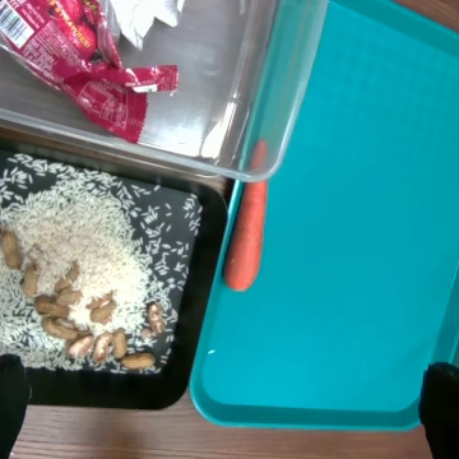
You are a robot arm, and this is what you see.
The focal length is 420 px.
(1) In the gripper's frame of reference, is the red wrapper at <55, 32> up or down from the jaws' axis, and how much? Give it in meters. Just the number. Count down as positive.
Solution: -0.070
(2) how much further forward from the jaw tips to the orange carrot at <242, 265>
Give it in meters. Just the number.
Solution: 0.232
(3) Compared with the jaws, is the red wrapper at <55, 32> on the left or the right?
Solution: left
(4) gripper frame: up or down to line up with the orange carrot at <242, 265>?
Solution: down
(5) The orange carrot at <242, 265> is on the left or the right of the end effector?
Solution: right
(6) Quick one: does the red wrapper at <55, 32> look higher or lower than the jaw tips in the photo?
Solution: Higher
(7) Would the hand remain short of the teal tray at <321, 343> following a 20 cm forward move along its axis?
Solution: Yes
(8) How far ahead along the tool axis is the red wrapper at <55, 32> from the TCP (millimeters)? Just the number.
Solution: 226
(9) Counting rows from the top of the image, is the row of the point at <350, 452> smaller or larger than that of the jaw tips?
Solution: Larger
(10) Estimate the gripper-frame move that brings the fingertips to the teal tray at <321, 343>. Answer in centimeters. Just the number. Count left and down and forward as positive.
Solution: [-9.8, 21.5, 25.6]
